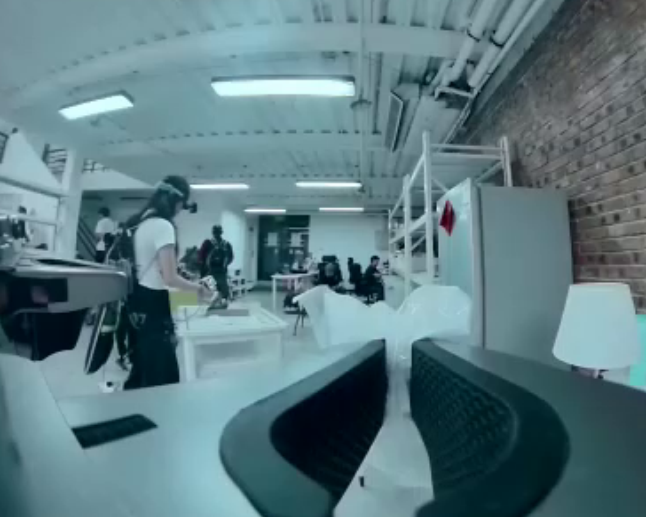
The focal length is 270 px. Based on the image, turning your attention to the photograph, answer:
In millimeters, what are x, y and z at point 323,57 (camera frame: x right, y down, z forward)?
(-91, -1734, 2000)

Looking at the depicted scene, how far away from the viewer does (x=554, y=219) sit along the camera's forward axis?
92.4 centimetres

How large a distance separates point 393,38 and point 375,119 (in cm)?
151.6

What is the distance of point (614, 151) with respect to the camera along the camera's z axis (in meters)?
0.618

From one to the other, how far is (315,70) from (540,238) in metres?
2.376

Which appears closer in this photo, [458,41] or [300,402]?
[300,402]

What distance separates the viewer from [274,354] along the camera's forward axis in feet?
5.434

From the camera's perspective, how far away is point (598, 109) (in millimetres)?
648

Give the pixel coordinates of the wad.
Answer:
(373, 320)

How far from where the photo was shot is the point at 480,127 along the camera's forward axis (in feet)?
6.355

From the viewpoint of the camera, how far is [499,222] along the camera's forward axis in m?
0.965

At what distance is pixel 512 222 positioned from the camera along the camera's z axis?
3.137 feet

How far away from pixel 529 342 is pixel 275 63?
9.312 feet

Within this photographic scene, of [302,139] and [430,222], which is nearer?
[430,222]

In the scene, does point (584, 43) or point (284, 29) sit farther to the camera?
point (284, 29)

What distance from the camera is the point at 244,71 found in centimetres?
230.0

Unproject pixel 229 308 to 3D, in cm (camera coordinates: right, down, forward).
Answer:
(-61.2, 32.8, 183.5)

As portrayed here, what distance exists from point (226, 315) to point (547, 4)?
2721 millimetres
